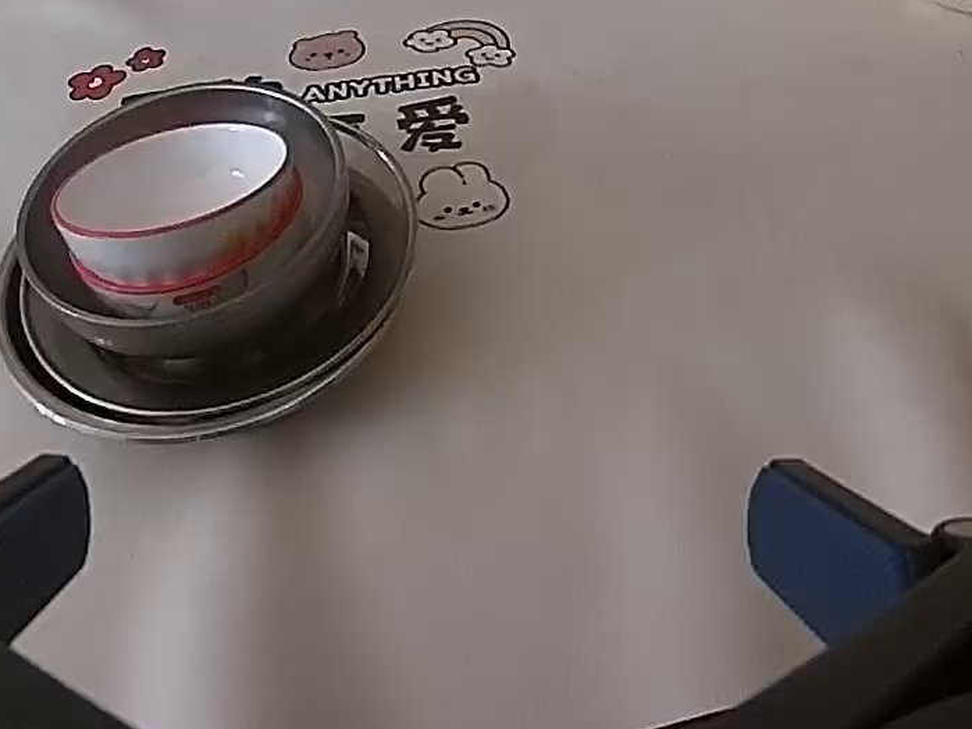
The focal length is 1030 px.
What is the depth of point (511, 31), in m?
0.53
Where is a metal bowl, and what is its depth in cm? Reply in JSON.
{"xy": [232, 322], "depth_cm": 33.9}
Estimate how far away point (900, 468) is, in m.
0.33
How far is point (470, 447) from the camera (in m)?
0.35
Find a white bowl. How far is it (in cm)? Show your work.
Pixel: (170, 221)
Edge pixels: (74, 266), (295, 165)
Apparent size = √((295 − 74)² + (266 − 165)²) = 243 px
Actual size ≈ 8.5 cm
Distance = focal length × actual size ÷ apparent size = 1030 × 8.5 ÷ 243 = 36.0 cm
